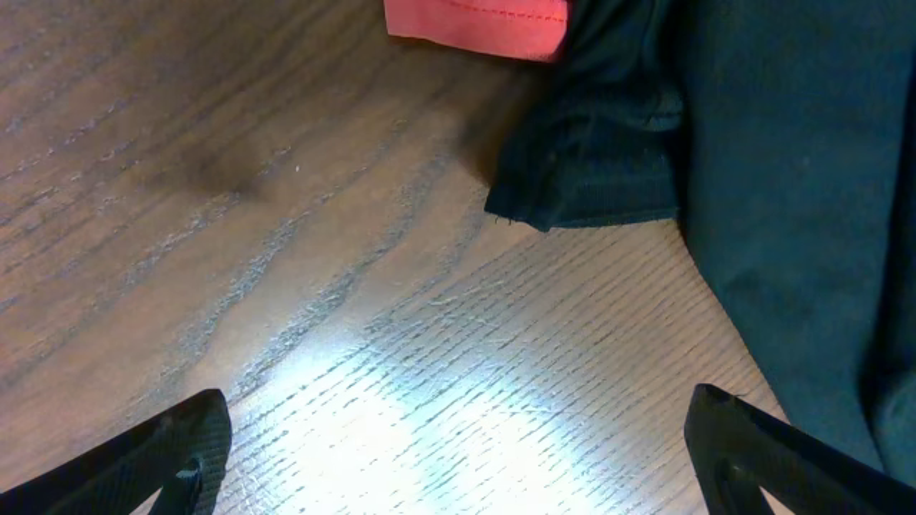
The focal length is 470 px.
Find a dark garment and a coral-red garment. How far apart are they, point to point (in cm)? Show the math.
Dark garment: at (790, 69), depth ~ 14.3 cm
Coral-red garment: at (501, 27), depth ~ 14.0 cm
Gap in the image plane ~ 9.1 cm
Depth gap = 14.3 - 14.0 = 0.3 cm
Total distance = sqrt(gap in the image plane**2 + depth gap**2) = sqrt(9.1**2 + 0.3**2) = 9.1 cm
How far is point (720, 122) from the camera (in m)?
0.146
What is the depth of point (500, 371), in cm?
17.9
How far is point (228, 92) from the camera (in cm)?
14.2
